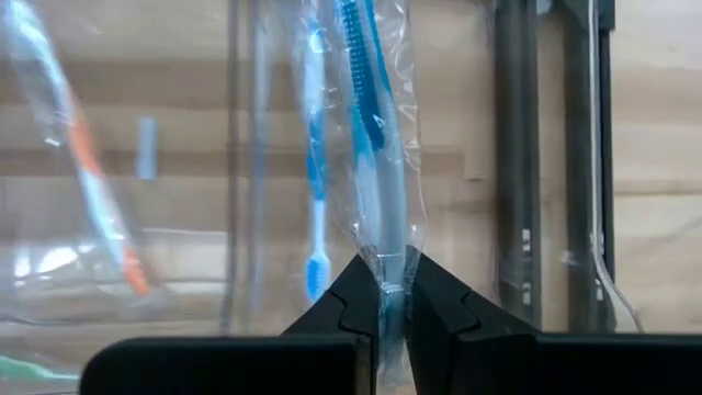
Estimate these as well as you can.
the spot at (233, 66) range from camera = 23 cm
the spot at (474, 271) to the spot at (508, 178) straight line = 7 cm
camera range to the spot at (474, 271) = 25 cm
distance the spot at (493, 205) to the spot at (233, 66) = 20 cm
the spot at (508, 178) z-depth = 25 cm
the spot at (112, 249)/the spot at (493, 205) farther from lens = the spot at (493, 205)
depth reading for the spot at (206, 60) = 23 cm
